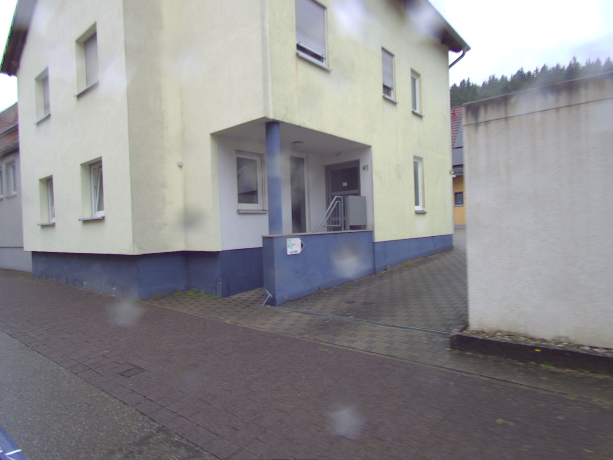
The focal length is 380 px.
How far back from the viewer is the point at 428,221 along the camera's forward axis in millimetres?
11794

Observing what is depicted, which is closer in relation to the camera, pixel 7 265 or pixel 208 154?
pixel 208 154

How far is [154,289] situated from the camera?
24.8ft

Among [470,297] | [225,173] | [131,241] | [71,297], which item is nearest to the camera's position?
[470,297]

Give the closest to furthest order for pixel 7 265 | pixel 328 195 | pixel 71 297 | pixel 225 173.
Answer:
pixel 225 173 → pixel 71 297 → pixel 328 195 → pixel 7 265

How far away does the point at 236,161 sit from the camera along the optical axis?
7.83m

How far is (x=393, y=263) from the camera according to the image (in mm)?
9870

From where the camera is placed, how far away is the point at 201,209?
7489 mm

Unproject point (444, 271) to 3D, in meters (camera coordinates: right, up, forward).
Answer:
(3.27, -0.96, 9.26)

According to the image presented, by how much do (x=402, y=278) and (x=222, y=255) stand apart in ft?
13.2

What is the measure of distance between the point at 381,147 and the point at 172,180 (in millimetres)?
5055

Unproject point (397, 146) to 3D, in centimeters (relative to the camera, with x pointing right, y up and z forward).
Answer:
(242, 216, 1031)

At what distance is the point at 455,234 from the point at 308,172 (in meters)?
6.66

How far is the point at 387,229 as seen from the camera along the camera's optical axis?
971 centimetres

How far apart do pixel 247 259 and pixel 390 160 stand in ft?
14.9

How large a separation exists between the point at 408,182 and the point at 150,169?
22.1 feet

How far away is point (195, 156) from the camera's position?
756cm

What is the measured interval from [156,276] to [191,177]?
82.1 inches

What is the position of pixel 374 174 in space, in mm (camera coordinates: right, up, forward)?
(1616, 1297, 9258)

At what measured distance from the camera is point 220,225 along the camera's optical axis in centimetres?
741

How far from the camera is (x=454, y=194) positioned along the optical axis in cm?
1379

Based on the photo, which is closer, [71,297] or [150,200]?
[150,200]

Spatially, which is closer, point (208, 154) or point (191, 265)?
point (208, 154)
